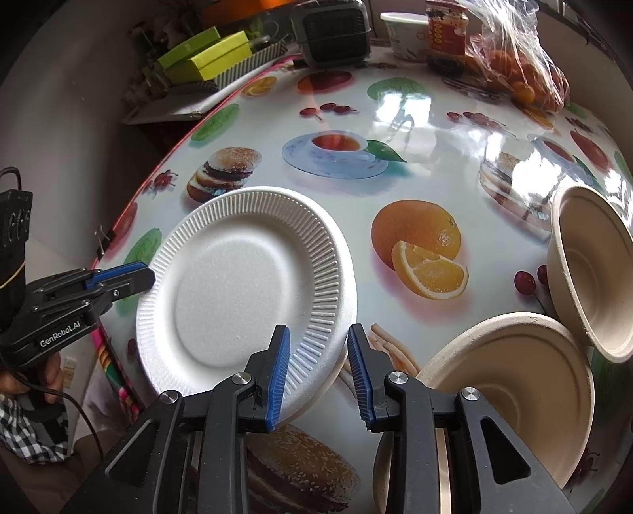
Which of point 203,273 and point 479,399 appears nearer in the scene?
point 479,399

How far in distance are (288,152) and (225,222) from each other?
102 mm

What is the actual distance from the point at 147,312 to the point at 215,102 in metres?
0.457

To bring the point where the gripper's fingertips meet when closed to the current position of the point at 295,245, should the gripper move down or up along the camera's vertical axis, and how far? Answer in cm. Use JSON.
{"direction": "up", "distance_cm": 5.2}

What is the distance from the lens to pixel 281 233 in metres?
0.164

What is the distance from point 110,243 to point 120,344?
0.172m

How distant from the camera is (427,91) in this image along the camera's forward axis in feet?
0.755

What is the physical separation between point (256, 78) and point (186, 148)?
0.219m

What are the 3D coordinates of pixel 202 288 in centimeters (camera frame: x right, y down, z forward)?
(-8.3, 1.5, 16.5)

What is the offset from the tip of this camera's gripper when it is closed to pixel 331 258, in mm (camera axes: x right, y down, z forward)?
(8, -42, 9)

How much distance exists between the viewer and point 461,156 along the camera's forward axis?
17.8 cm

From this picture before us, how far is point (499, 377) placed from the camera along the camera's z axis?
10.2 cm

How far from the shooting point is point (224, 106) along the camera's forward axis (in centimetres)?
32.4

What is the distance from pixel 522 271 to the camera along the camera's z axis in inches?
5.04

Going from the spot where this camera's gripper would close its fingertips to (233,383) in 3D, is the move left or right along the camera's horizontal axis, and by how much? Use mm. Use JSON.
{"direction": "left", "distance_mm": 31}

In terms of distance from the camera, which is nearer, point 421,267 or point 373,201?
point 421,267

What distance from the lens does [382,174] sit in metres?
0.187

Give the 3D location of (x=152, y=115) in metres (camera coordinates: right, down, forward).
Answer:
(-0.495, -0.464, 0.503)

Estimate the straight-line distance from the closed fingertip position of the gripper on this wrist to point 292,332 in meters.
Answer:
0.015

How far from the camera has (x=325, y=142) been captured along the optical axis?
219 millimetres

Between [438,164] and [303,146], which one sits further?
[303,146]

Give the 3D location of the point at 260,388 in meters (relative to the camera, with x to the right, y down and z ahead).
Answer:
(-0.020, 0.042, 0.077)

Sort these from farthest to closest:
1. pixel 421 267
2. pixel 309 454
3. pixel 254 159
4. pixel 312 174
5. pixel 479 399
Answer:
pixel 254 159, pixel 312 174, pixel 421 267, pixel 309 454, pixel 479 399

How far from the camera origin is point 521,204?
14.6cm

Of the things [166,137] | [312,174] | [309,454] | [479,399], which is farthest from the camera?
[166,137]

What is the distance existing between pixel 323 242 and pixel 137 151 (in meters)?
1.145

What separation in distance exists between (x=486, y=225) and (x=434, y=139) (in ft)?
0.341
